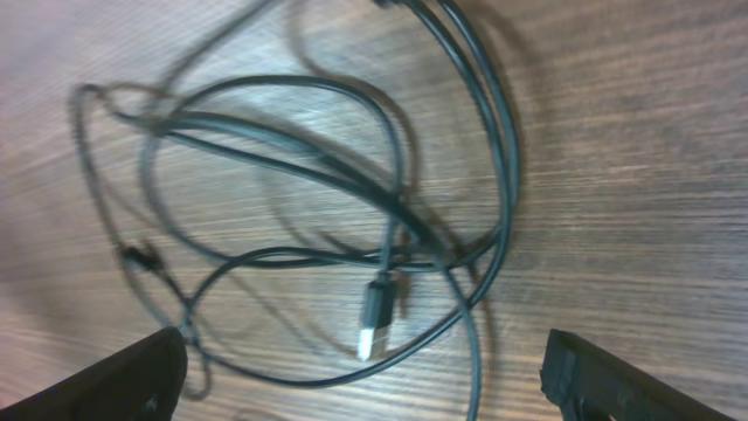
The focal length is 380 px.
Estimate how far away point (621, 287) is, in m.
0.11
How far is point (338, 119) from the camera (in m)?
0.14
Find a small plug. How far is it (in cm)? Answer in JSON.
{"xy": [380, 288], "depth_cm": 13.7}
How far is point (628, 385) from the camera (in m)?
0.07
